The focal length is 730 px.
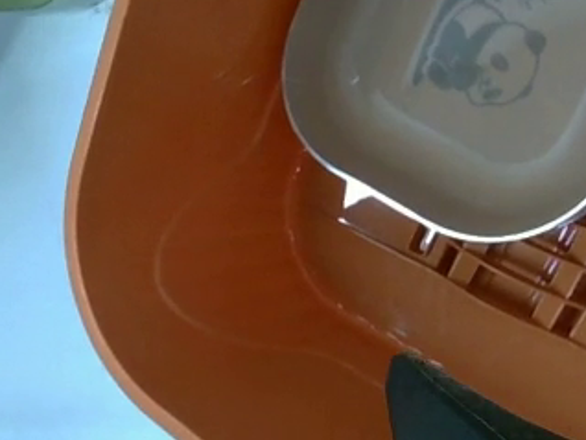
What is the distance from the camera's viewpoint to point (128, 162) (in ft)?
0.94

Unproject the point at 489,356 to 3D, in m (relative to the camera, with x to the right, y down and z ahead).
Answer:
(0.092, 0.065, 0.351)

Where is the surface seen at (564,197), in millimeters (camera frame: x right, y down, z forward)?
(99, -8, 279)

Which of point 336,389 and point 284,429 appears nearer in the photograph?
point 284,429

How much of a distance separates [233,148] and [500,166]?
4.57 inches

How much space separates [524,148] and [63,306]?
1.133 ft

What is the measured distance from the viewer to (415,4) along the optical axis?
0.33 m

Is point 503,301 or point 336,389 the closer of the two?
point 336,389

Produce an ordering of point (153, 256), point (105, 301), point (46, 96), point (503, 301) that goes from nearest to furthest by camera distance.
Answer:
point (105, 301) < point (153, 256) < point (503, 301) < point (46, 96)

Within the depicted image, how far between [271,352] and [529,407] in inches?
4.86

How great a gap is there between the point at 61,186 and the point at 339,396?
285mm

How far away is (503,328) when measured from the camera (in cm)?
34.7

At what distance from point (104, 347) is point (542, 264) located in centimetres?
19.8

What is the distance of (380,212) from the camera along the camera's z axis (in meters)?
0.37

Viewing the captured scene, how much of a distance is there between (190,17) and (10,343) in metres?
0.37

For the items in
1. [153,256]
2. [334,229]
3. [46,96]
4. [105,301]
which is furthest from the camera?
[46,96]

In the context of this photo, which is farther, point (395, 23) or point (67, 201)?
point (395, 23)

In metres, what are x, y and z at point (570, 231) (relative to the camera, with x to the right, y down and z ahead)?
(0.120, 0.005, 0.332)

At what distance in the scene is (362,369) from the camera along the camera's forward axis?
0.34 m

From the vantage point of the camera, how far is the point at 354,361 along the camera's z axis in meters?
0.35

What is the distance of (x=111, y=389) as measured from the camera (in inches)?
19.44

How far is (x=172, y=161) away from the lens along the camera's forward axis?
12.04 inches

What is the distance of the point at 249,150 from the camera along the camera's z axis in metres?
0.35
